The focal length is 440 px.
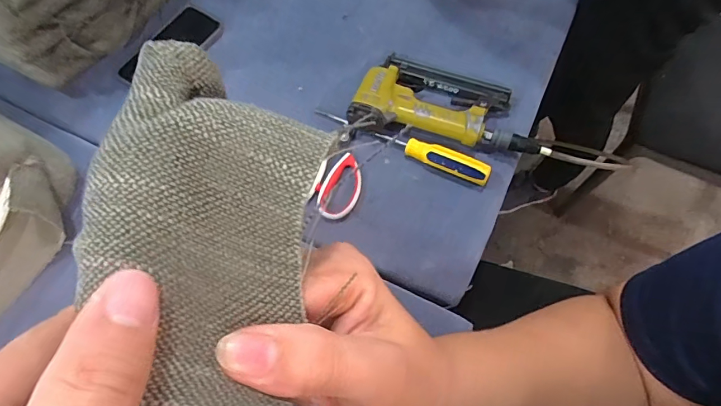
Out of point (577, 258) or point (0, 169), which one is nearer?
point (0, 169)

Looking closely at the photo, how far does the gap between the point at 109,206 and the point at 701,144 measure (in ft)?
4.817

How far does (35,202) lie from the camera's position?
1.618ft

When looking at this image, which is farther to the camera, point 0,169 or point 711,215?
point 711,215

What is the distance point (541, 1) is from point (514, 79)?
15.7 cm

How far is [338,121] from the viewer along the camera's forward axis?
618 millimetres

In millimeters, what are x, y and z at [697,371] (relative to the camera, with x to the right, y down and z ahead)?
(223, 111, 288)

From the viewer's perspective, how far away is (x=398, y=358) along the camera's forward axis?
0.175 metres

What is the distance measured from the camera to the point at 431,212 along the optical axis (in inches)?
22.12

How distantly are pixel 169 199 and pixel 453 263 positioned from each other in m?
0.432

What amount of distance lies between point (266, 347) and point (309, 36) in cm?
61.7

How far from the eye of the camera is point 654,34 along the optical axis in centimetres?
65.9

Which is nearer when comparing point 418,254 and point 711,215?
point 418,254

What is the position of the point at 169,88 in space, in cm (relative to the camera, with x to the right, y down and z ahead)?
(-7.6, -4.5, 17.2)

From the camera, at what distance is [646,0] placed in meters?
0.615

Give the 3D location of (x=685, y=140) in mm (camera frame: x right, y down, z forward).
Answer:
(885, -171, 1187)

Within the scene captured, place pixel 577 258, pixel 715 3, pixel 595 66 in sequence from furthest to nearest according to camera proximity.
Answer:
pixel 577 258, pixel 595 66, pixel 715 3

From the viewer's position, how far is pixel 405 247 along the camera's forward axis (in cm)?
54.5

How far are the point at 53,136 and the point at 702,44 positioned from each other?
1.349 metres

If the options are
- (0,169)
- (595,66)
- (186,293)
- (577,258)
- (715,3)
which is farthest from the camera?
(577,258)

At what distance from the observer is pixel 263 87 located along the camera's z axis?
628 mm

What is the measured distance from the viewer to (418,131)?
58.7cm

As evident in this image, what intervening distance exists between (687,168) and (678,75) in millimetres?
234
